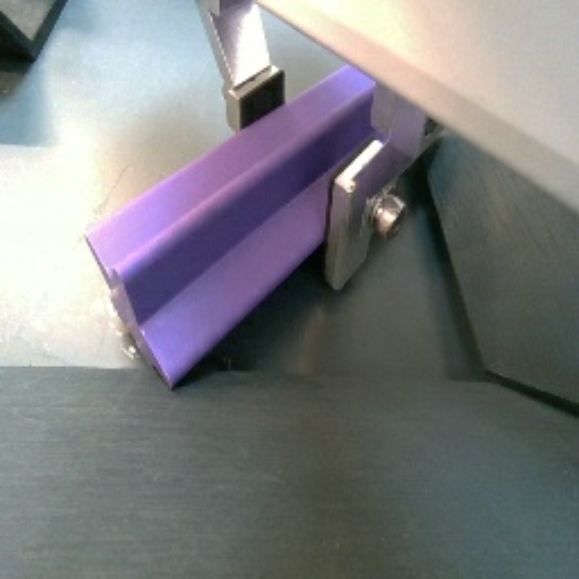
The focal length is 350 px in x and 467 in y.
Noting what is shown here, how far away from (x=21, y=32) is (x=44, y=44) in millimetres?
19

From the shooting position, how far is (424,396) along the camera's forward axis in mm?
104

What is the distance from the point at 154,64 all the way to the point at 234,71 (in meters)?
0.087

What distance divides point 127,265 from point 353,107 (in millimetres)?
102

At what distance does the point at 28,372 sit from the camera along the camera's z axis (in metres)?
0.101

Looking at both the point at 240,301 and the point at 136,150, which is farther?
the point at 136,150

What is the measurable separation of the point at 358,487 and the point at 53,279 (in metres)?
0.125

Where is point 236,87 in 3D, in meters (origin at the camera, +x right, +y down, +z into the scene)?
(-0.019, -0.063, 0.147)

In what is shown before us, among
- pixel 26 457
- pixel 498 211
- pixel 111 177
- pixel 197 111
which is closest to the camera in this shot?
pixel 26 457

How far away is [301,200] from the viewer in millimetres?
140

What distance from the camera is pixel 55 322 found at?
0.126 meters

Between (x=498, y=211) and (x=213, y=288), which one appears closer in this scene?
(x=213, y=288)

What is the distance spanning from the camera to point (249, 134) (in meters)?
0.134

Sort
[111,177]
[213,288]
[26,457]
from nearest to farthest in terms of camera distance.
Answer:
[26,457] → [213,288] → [111,177]

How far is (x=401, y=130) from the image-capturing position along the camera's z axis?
0.386ft

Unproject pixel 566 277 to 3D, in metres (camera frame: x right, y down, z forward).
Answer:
(0.092, -0.003, 0.113)

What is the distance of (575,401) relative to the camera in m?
0.102

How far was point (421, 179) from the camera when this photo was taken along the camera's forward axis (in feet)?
0.589

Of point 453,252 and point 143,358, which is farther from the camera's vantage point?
point 453,252

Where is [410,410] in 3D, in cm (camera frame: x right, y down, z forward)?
(3.5, 2.5, 9.7)

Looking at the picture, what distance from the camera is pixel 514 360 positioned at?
4.57 inches

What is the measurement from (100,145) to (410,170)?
0.507 ft

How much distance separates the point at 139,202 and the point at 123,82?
110mm
